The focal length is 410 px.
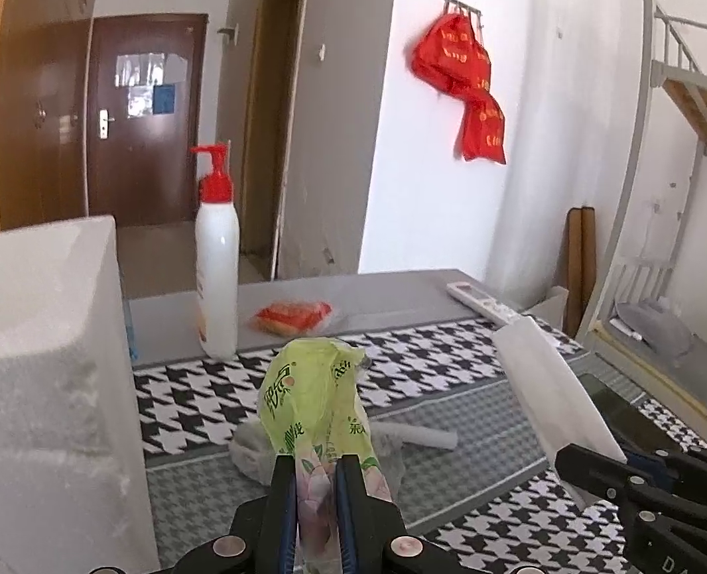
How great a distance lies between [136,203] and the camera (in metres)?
3.315

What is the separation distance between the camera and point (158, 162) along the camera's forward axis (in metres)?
3.291

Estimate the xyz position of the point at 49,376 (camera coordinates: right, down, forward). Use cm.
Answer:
(-8.9, 2.2, 9.3)

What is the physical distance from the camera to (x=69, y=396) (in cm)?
9.9

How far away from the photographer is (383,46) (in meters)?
1.279

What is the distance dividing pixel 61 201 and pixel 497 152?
236.3 centimetres

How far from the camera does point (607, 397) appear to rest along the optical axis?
0.389m

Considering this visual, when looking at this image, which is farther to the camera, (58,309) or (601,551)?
(601,551)

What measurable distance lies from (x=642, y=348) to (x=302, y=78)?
6.246 feet

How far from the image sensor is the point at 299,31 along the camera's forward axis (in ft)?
5.984

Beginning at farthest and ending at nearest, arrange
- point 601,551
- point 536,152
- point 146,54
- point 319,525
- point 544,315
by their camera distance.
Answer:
1. point 146,54
2. point 544,315
3. point 536,152
4. point 601,551
5. point 319,525

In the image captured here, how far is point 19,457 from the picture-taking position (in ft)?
0.308

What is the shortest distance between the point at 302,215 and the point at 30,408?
1.908 m

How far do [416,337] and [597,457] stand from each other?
327 mm

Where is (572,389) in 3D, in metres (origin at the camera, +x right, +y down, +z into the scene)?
(0.117, 0.048, 0.189)

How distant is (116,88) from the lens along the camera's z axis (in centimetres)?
282.9

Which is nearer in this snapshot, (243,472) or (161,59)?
(243,472)

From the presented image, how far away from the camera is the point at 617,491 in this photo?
0.425 feet

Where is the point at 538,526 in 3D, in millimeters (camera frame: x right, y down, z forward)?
(139, 164, 235)

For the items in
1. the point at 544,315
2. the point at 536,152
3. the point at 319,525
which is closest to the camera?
the point at 319,525

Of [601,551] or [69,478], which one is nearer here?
[69,478]

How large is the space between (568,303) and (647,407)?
6.566ft

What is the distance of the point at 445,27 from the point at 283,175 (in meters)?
1.189
